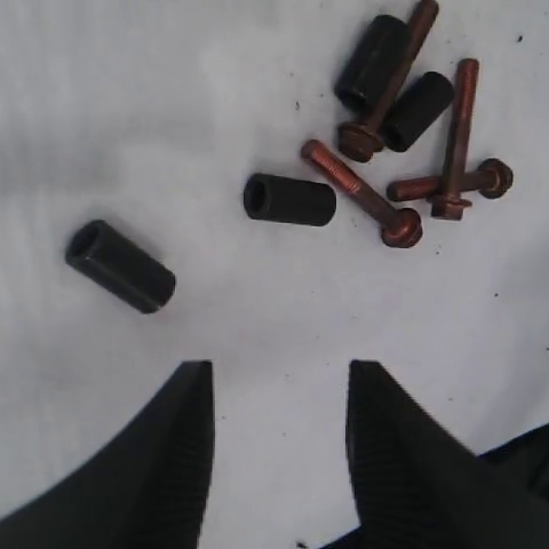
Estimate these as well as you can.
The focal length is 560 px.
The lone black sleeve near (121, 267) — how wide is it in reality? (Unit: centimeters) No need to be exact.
2 centimeters.
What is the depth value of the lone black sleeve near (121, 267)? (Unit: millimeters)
179 millimeters.
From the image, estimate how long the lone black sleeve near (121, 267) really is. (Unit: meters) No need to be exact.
0.04 meters.
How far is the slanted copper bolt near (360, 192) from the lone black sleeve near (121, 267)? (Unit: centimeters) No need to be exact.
11 centimeters.
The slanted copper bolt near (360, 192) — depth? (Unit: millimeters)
236 millimeters.
